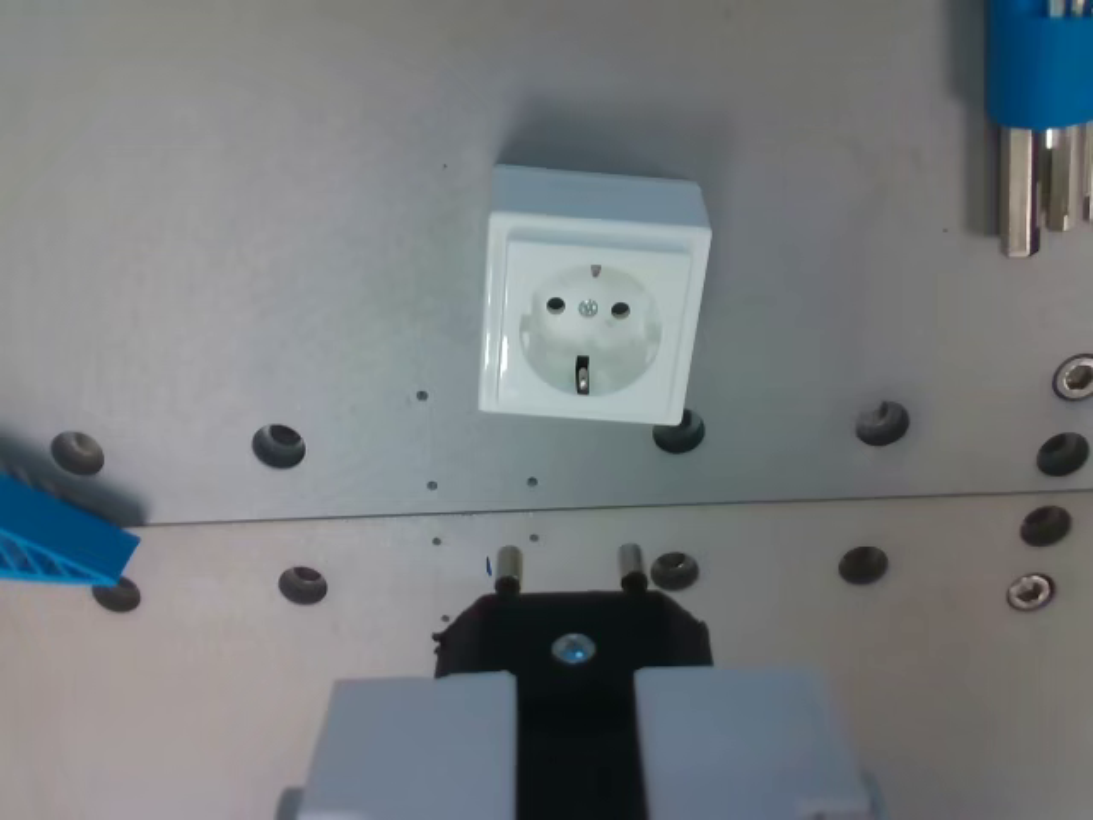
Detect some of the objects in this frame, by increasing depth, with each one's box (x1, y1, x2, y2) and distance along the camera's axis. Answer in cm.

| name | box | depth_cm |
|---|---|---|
| blue hex key set | [987, 0, 1093, 258] | 28.3 |
| blue plastic part | [987, 0, 1093, 130] | 28.5 |
| white power socket | [478, 166, 710, 425] | 29.5 |
| blue plastic part | [0, 475, 140, 586] | 34.5 |

